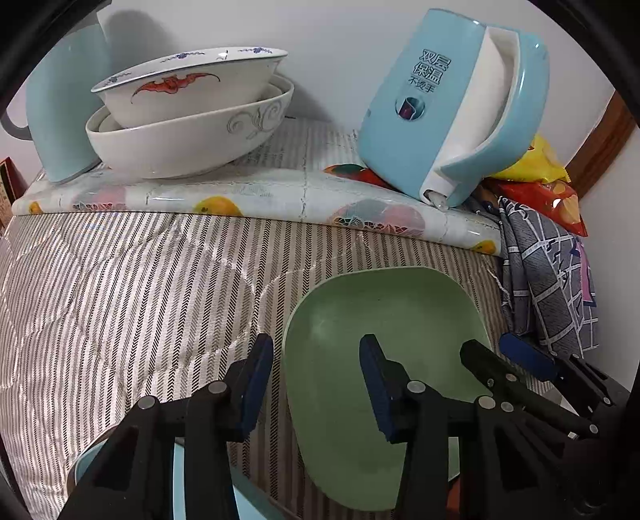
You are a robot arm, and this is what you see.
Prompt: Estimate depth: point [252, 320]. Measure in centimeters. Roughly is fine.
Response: The distance between the lens and point [252, 320] is 15 cm.

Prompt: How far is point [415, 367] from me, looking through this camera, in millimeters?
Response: Point [415, 367] lies at roughly 153 mm from the camera.

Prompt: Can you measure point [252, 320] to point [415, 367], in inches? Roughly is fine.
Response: As the crow flies, point [252, 320] to point [415, 367] is 5 in.

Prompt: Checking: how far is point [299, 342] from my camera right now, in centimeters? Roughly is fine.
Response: The depth of point [299, 342] is 14 cm.

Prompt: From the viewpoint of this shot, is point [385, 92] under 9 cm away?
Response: No.

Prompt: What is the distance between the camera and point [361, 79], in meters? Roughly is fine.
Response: Measured from the camera, point [361, 79] is 0.23 m away.

